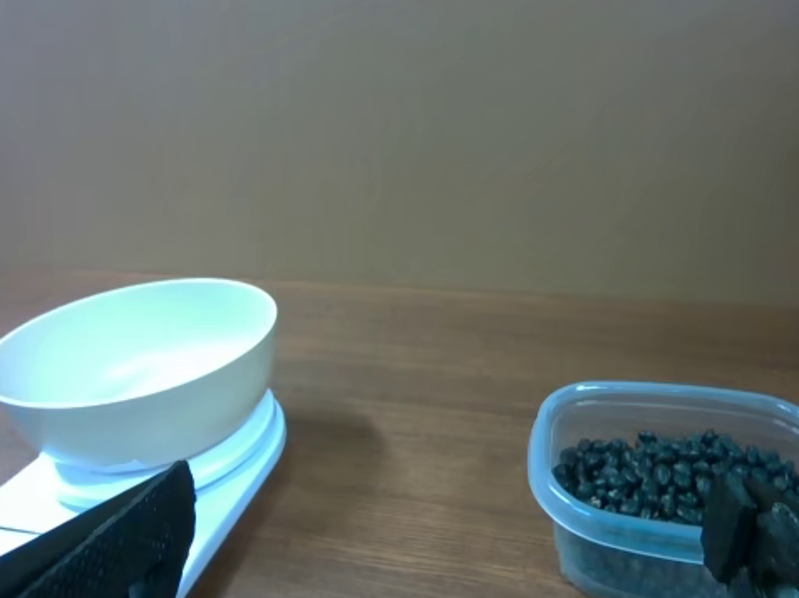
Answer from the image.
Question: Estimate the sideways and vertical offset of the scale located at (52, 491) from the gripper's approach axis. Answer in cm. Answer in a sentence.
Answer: To center the scale located at (52, 491) on the tool axis, the gripper moves 24.7 centimetres left and 17.0 centimetres down.

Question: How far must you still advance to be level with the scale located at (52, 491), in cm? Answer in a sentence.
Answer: Along where the gripper points, the separation between its tips and the scale located at (52, 491) is 17.5 centimetres.

